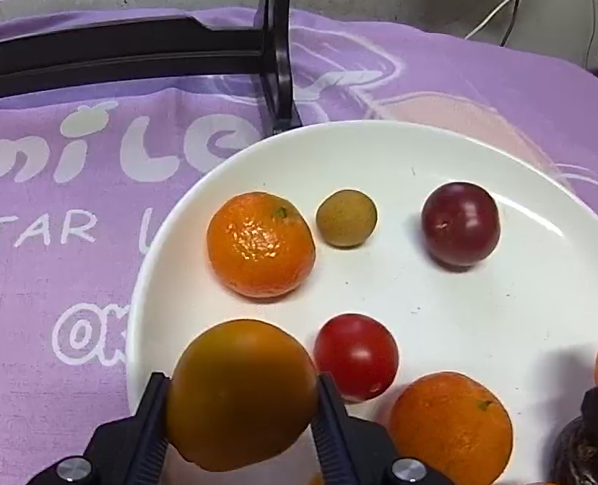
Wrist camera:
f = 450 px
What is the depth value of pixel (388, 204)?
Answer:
23 centimeters.
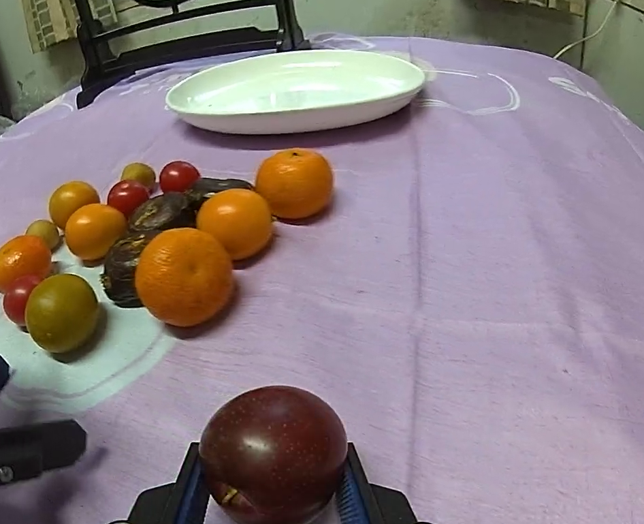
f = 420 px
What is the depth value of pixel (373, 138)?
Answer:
33 centimeters.
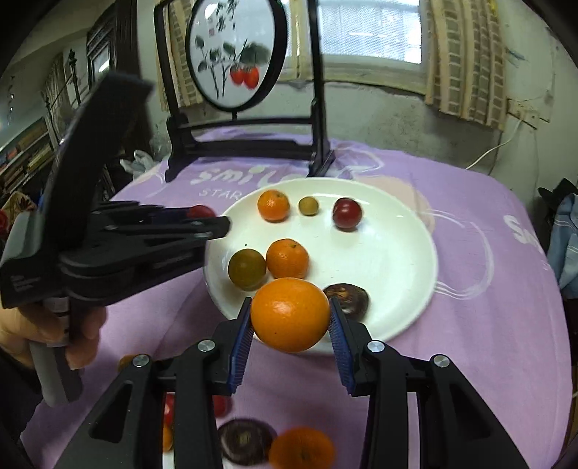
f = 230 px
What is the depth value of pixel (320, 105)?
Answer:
32 centimeters.
